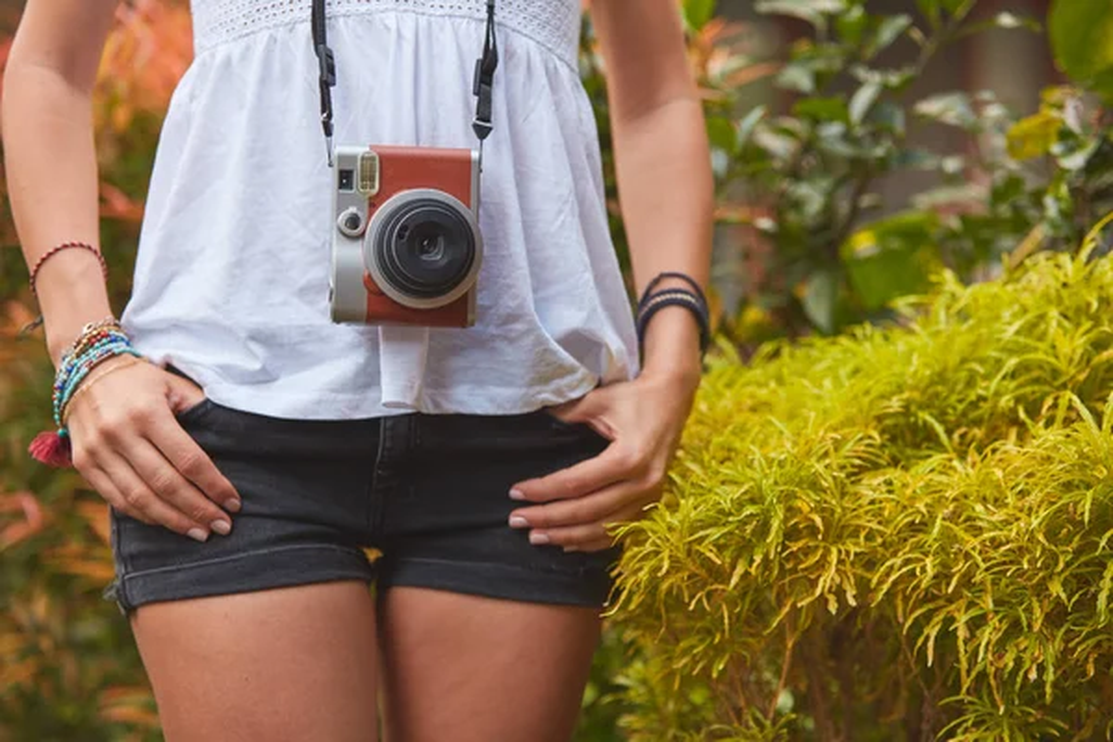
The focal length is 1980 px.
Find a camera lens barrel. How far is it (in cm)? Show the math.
Location: (423, 247)
Endpoints: (397, 195), (449, 301)
Size in the image = sqrt((449 - 397)**2 + (301 - 195)**2) = 118 px
Actual size ~ 7.2 cm
Depth = focal length * actual size / size in the image = 1980 * 7.2 / 118 = 120.8 cm
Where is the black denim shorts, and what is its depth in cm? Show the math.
Location: (370, 507)
Endpoints: (114, 522), (614, 548)
Size in the image = sqrt((614 - 114)**2 + (548 - 522)**2) = 501 px
Actual size ~ 31.6 cm
Depth = focal length * actual size / size in the image = 1980 * 31.6 / 501 = 124.9 cm
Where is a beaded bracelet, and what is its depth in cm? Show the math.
Location: (71, 381)
Endpoints: (39, 460), (110, 318)
Size in the image = sqrt((110 - 39)**2 + (460 - 318)**2) = 159 px
Actual size ~ 10.0 cm
Depth = focal length * actual size / size in the image = 1980 * 10.0 / 159 = 124.5 cm
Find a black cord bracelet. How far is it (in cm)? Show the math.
Location: (676, 301)
Endpoints: (639, 305), (709, 318)
Size in the image = sqrt((709 - 639)**2 + (318 - 305)**2) = 71 px
Actual size ~ 5.1 cm
Depth = focal length * actual size / size in the image = 1980 * 5.1 / 71 = 142.2 cm
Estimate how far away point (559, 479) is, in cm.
129.4
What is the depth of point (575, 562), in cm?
131.0
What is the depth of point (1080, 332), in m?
1.406
